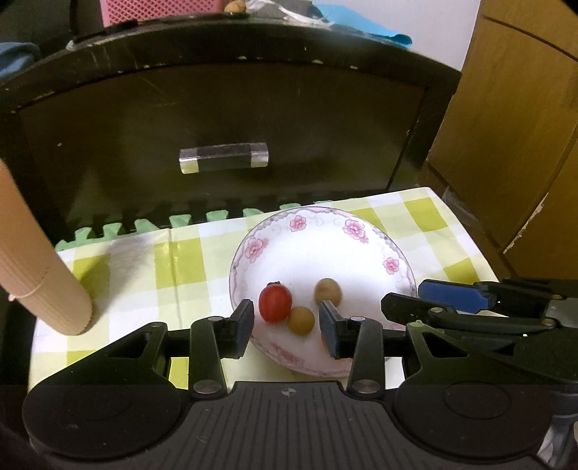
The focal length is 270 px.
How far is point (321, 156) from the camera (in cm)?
30.0
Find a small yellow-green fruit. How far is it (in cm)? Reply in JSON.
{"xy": [301, 319], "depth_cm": 22.7}
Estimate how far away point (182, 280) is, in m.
0.262
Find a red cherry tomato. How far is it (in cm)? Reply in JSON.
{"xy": [275, 303], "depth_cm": 22.8}
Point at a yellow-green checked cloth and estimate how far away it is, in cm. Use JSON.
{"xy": [181, 260], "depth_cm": 27.5}
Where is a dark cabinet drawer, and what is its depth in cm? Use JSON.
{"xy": [224, 119], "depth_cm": 23.7}
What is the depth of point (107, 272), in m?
0.251
